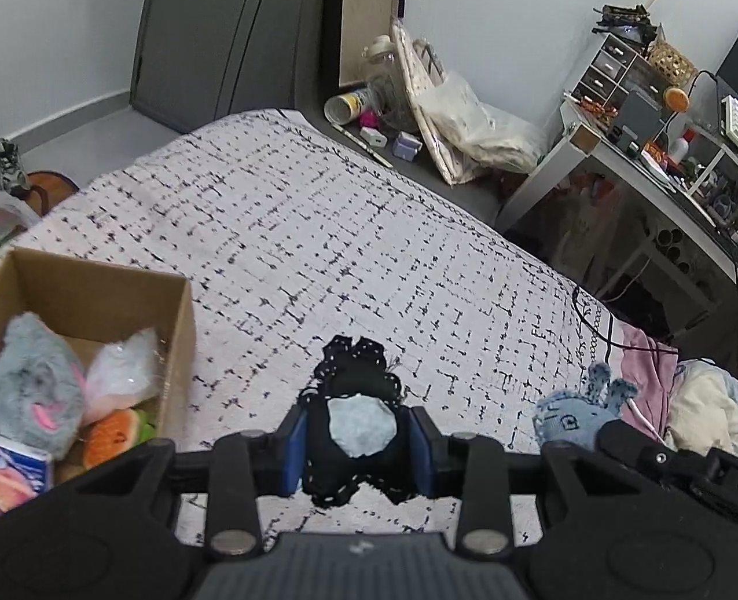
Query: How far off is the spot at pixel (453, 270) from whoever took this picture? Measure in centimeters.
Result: Close to 56.0 centimeters.
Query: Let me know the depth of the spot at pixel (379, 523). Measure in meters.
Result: Approximately 0.298 meters.
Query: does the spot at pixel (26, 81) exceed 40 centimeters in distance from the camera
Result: Yep.
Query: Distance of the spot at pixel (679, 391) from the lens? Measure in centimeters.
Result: I'd say 54.3 centimeters.
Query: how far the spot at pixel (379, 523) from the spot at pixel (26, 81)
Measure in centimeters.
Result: roughly 150.3 centimeters
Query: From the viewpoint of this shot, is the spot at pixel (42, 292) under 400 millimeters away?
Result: Yep.
